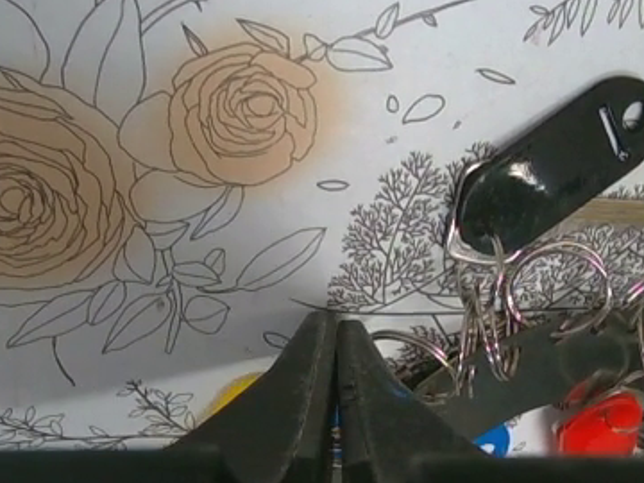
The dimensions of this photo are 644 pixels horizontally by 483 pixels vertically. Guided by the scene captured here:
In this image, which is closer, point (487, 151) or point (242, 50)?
point (242, 50)

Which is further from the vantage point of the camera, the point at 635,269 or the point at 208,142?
the point at 635,269

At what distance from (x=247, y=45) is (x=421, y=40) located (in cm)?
3.1

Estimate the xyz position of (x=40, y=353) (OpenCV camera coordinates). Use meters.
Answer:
(-0.054, 0.022, 0.137)

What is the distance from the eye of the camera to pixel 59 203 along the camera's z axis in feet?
0.402

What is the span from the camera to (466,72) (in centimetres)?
12.9

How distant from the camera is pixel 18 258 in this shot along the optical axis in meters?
0.126

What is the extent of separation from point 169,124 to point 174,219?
18 millimetres

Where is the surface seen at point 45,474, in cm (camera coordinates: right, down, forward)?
(-1.3, 1.1, 3.3)

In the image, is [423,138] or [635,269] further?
[635,269]

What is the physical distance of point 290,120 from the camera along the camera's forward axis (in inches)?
4.95

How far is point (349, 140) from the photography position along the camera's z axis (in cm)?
13.0

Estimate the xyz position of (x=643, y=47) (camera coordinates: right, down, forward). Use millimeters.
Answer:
(63, -38, 136)

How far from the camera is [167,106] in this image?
119 millimetres

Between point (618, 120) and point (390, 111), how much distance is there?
0.049 metres

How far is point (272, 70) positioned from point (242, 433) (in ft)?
0.208

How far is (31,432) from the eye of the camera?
0.145m

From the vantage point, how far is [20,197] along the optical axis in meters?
0.120

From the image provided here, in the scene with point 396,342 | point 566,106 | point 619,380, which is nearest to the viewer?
point 566,106

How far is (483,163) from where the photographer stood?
0.140 metres

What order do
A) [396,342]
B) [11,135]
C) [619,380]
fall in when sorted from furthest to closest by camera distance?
[619,380], [396,342], [11,135]

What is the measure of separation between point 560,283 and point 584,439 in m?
0.046

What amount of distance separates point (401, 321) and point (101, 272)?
6.5 centimetres
